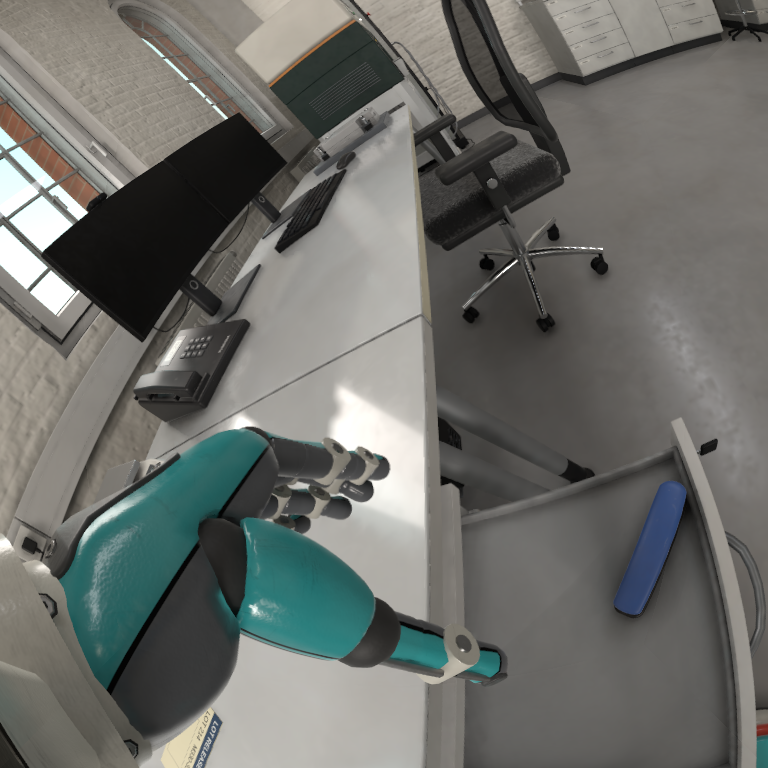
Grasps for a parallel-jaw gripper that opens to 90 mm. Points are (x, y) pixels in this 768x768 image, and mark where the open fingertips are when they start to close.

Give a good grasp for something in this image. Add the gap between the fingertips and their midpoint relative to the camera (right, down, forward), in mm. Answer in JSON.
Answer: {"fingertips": [[629, 542], [676, 558]], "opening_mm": 57, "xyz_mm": [278, 172, 303]}

